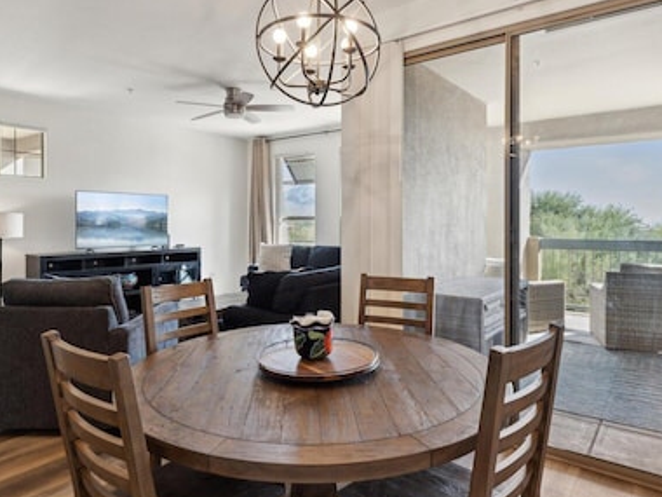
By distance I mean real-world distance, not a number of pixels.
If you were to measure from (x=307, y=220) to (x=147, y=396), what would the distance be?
6.10 m

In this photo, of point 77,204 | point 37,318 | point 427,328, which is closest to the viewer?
point 427,328

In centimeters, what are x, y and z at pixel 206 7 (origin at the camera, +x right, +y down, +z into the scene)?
(-83, -160, 301)

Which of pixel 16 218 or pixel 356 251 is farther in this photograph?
pixel 16 218

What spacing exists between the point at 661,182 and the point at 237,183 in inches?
246

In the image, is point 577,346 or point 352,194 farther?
point 352,194

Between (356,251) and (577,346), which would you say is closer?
(577,346)

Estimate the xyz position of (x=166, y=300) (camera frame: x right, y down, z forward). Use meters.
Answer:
(-0.76, 0.23, 2.14)

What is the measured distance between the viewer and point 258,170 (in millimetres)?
7512

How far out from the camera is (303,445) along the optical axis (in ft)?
3.62

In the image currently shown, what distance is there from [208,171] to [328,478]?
6678mm

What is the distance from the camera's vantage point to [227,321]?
3.99m

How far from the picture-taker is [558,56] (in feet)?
8.52

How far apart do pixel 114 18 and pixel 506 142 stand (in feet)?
9.00

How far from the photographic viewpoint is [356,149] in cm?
329

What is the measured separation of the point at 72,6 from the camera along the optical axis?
9.64ft

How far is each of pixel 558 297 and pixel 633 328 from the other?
1.22 ft

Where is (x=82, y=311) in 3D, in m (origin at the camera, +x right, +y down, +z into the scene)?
(-1.46, 0.36, 2.72)

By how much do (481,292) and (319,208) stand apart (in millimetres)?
4403

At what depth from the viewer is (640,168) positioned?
237 centimetres

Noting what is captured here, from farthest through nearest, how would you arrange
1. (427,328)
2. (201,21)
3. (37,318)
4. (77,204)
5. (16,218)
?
(77,204), (16,218), (201,21), (37,318), (427,328)

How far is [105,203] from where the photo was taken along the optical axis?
5.86 m

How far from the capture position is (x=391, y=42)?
3.10m
